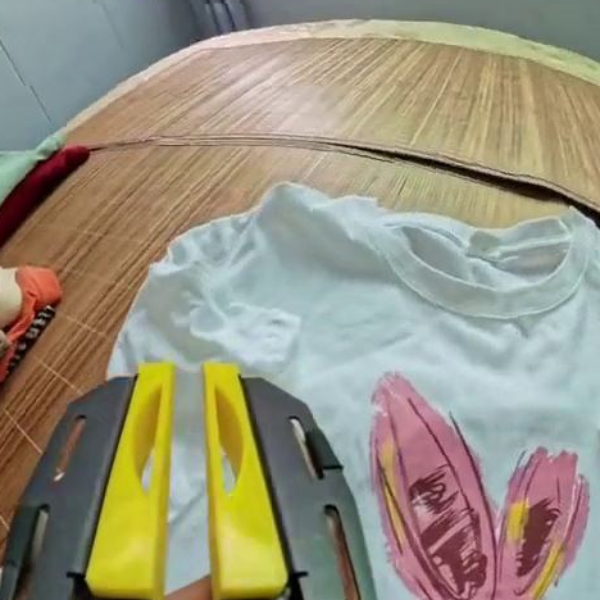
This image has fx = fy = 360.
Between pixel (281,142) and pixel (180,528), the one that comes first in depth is pixel (180,528).
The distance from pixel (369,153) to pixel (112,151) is 44.5cm.
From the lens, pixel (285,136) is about 45.7cm away.
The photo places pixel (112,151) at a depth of 56.4cm.
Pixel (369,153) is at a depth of 40.1cm.
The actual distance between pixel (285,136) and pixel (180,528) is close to 45.3cm.
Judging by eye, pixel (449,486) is 17.5cm from the camera.
